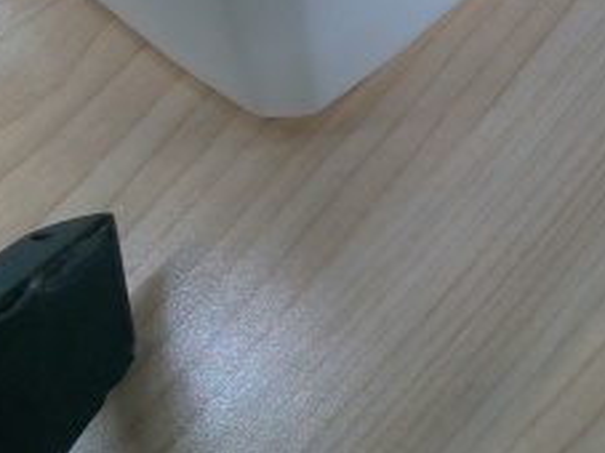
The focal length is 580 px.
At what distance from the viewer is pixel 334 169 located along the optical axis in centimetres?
11.1

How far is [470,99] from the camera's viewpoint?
0.374ft

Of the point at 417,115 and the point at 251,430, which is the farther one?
the point at 417,115

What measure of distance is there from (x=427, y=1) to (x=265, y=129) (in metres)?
0.039

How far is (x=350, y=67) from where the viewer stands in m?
0.094

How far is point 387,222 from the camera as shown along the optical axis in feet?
0.344

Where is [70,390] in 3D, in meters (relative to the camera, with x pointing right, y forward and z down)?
(-0.028, 0.075, 0.020)

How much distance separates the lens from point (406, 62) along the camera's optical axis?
119mm

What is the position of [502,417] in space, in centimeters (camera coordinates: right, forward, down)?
(3.2, 8.9, 3.1)

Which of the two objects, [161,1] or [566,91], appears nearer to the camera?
[161,1]

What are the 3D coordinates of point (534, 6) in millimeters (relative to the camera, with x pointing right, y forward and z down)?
(51, 122, -48)

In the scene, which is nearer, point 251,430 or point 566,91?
point 251,430

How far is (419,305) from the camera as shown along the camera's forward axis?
0.098 meters

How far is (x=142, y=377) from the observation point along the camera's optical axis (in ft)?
0.322

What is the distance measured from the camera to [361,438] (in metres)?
0.090

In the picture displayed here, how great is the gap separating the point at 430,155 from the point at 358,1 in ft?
0.123

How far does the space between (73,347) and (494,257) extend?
0.223 ft

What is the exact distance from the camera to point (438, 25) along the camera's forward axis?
12.2cm

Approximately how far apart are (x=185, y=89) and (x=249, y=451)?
7.1 cm
